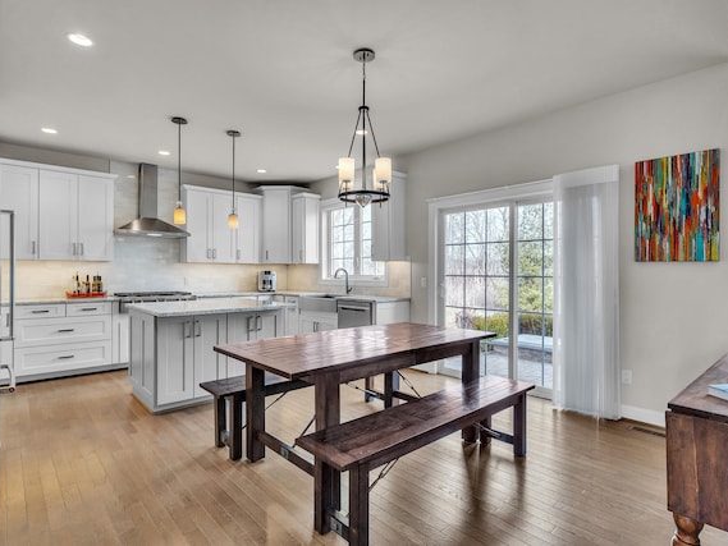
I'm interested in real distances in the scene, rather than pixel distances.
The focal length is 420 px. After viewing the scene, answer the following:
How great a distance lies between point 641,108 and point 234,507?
4011 millimetres

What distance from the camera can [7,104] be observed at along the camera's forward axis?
12.1 feet

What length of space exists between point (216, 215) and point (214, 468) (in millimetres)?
4397

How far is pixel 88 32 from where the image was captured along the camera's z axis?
2.58 metres

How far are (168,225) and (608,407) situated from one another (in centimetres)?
508

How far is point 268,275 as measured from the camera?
6838 millimetres

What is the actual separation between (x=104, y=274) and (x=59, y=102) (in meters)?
2.50

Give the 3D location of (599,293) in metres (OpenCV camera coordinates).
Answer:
(1.94, 0.17, 3.47)

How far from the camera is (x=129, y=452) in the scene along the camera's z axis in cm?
280

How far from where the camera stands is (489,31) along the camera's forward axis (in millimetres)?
2578

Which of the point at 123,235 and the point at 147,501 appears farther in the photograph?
the point at 123,235

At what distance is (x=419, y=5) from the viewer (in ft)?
7.65

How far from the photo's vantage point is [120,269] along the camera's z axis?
561 centimetres

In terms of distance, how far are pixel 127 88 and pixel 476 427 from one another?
379 centimetres

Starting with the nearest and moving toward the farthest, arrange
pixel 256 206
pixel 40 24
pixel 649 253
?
1. pixel 40 24
2. pixel 649 253
3. pixel 256 206

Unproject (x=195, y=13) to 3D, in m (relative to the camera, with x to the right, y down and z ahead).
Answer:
(-0.98, -1.50, 2.39)

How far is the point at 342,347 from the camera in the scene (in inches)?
104

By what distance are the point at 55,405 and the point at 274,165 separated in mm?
3769

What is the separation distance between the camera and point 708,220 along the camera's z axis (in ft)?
9.77

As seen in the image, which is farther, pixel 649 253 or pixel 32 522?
pixel 649 253

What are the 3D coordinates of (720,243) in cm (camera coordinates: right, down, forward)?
(249, -21, 294)

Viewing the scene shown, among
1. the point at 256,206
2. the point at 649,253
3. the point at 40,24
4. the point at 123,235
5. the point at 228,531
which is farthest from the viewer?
the point at 256,206

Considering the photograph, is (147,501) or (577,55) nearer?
(147,501)
